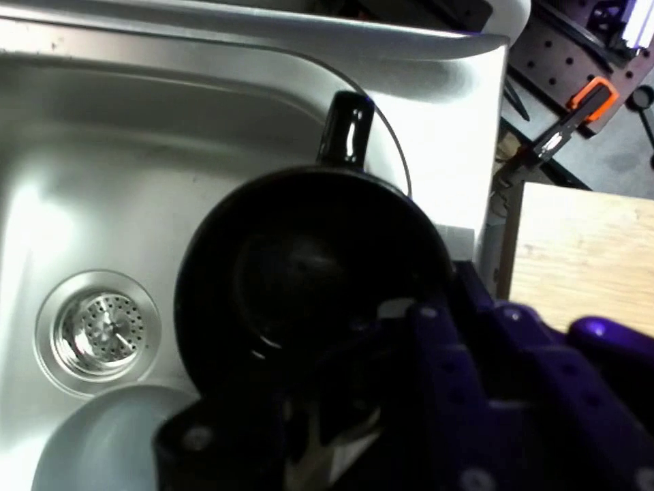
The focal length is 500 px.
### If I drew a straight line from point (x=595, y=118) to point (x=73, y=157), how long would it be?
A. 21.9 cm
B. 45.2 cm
B

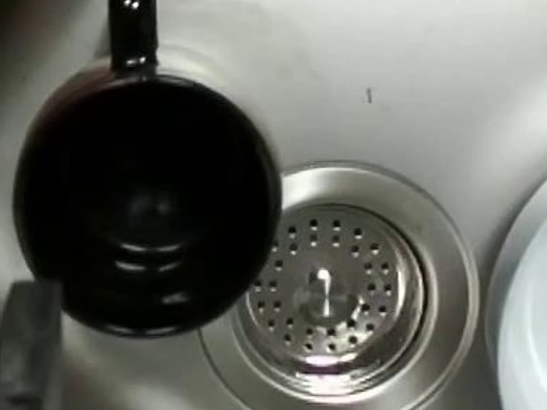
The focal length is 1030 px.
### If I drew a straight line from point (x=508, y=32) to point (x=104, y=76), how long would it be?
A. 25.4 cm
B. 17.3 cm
B

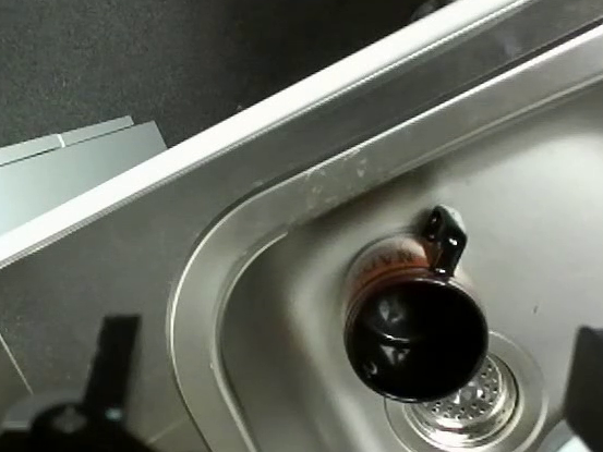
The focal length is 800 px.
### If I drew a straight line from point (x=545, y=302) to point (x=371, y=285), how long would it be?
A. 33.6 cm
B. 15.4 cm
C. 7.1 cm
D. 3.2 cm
B

